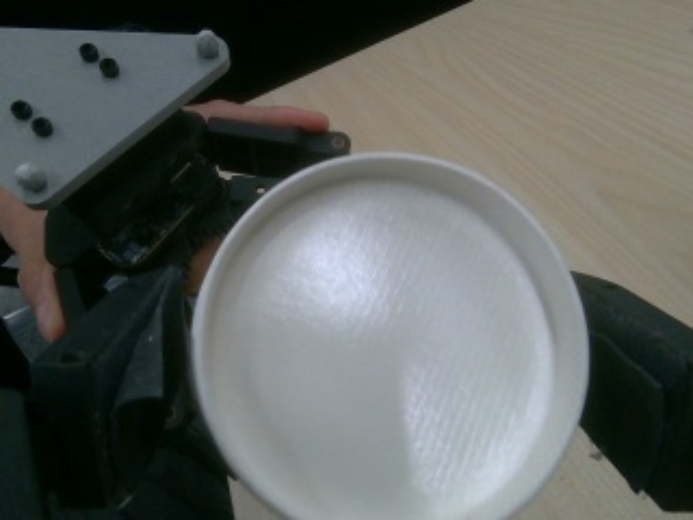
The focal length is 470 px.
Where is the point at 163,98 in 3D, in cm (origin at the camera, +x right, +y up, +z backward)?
(-4.9, 4.3, -12.2)

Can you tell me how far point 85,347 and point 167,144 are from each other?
0.105m

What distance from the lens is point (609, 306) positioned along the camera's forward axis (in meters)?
0.079

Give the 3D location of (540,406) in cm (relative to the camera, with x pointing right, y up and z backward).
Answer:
(3.1, -2.3, -7.6)

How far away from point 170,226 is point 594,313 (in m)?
0.127

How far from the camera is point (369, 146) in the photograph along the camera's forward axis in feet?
1.170

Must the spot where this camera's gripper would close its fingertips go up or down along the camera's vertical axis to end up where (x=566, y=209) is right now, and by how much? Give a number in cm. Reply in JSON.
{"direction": "up", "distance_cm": 3.5}

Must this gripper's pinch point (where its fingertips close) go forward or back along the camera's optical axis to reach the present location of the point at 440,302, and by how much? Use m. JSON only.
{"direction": "back", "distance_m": 0.031}

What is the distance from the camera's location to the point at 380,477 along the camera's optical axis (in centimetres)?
7.2

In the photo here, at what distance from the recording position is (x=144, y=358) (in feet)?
0.227

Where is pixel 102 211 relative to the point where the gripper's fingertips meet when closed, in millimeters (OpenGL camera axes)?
(-79, 22, -32)

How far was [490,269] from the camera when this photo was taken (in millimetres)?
84

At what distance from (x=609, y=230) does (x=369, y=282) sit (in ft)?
0.726

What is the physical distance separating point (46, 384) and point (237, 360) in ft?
0.089

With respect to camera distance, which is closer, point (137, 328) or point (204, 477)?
point (137, 328)

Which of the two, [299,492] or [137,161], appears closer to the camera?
[299,492]

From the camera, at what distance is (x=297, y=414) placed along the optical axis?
2.90 inches

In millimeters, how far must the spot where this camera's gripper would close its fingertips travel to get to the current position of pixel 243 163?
100

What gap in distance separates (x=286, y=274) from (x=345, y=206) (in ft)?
0.053

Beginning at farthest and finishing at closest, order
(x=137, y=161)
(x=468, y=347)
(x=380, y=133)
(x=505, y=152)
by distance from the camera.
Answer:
(x=380, y=133), (x=505, y=152), (x=137, y=161), (x=468, y=347)

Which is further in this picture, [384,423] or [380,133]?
[380,133]

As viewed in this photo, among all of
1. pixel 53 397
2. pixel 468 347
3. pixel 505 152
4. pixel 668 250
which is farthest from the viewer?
pixel 505 152

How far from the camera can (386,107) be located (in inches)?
15.22

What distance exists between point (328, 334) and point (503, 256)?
0.112 ft

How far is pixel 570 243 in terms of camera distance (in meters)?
0.256

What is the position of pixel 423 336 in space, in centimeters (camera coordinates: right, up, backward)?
(1.3, -1.3, -7.9)

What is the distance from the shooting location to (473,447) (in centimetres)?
7.4
